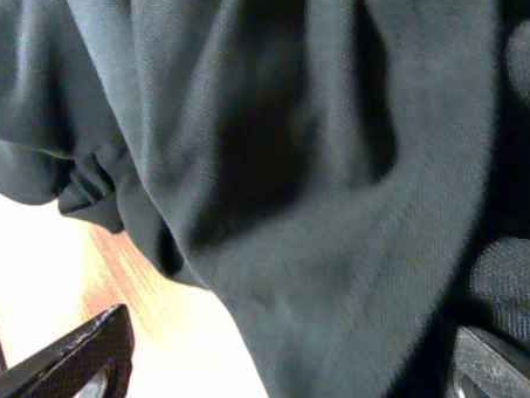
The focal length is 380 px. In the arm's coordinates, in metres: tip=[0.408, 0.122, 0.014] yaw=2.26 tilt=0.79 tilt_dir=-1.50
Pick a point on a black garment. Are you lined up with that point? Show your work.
Black garment: pixel (238, 86)
Where the gripper would land, going straight down: (312, 315)
Offset right in the image ≈ -0.009 m
Offset up in the image ≈ 0.059 m
Image right, in the arm's axes = (cos(yaw), sin(yaw)) = (cos(2.26), sin(2.26)) = (-0.636, 0.772)
Image up, in the arm's axes = (-sin(yaw), cos(yaw)) = (-0.772, -0.636)
Move = offset right × image right + offset up × image up = -0.009 × (-0.636, 0.772) + 0.059 × (-0.772, -0.636) = (-0.040, -0.044) m
Goal = tip + move = (0.408, 0.122) + (-0.040, -0.044) = (0.368, 0.078) m
Distance to move = √((-0.040)² + (-0.044)²) = 0.059 m
Lined up (within 0.02 m)? 0.059 ≥ 0.02, so no
